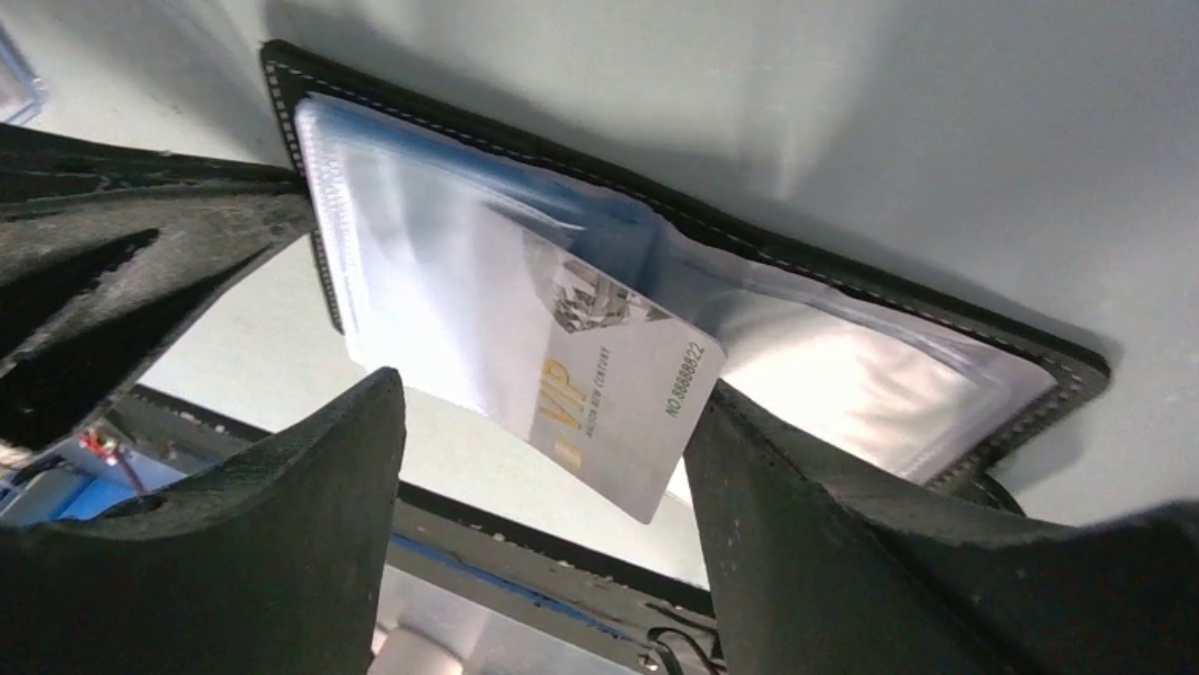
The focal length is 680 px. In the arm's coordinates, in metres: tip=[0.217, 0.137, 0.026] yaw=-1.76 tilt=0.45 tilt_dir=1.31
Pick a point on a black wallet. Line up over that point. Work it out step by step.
Black wallet: pixel (305, 74)
Going straight down, the gripper lands at: (546, 371)
Offset right in the image ≈ -0.056 m
Offset up in the image ≈ 0.054 m
Image right, in the arm's axes = (cos(yaw), sin(yaw)) = (cos(-1.76), sin(-1.76)) = (-0.188, -0.982)
Image up, in the arm's axes = (-sin(yaw), cos(yaw)) = (0.982, -0.188)
Move = offset right × image right + offset up × image up = -0.056 × (-0.188, -0.982) + 0.054 × (0.982, -0.188) = (0.064, 0.045) m
Target = tip + move = (0.217, 0.137) + (0.064, 0.045) = (0.281, 0.182) m
Distance to move = √(0.064² + 0.045²) = 0.078 m
Already lined up (within 0.02 m)? 0.078 ≥ 0.02, so no
